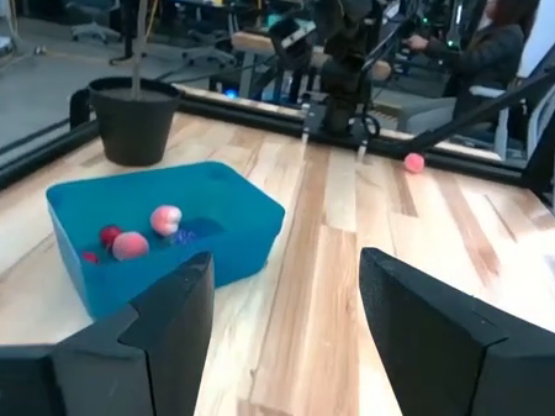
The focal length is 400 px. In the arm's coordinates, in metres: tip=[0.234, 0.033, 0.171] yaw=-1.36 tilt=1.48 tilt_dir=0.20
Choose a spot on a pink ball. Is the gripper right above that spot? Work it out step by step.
Pink ball: at (130, 245)
Spot straight below the gripper: below the picture
Offset right in the picture ~ -0.094 m
Offset up in the picture ~ 0.217 m
Picture right, in the arm's axes = (cos(yaw), sin(yaw)) = (cos(-1.36), sin(-1.36)) = (0.209, -0.978)
Picture up, in the arm's axes = (-sin(yaw), cos(yaw)) = (0.978, 0.209)
Move = offset right * picture right + offset up * picture up = -0.094 * (0.209, -0.978) + 0.217 * (0.978, 0.209) = (0.193, 0.137) m
New position = tip + move = (0.234, 0.033) + (0.193, 0.137) = (0.427, 0.170) m
Distance to move = sqrt(0.193**2 + 0.137**2) = 0.237 m
Lined up (within 0.02 m)? 0.237 >= 0.02, so no
